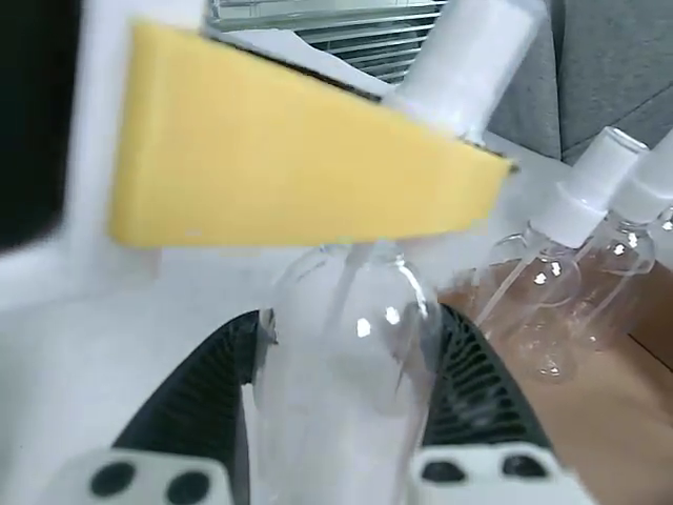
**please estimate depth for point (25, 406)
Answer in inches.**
About 9.3 in from the camera.

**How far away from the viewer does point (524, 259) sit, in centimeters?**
Around 19.3 cm.

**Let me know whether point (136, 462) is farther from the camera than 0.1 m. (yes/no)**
No.

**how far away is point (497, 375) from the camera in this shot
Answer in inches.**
Depth: 4.0 in.

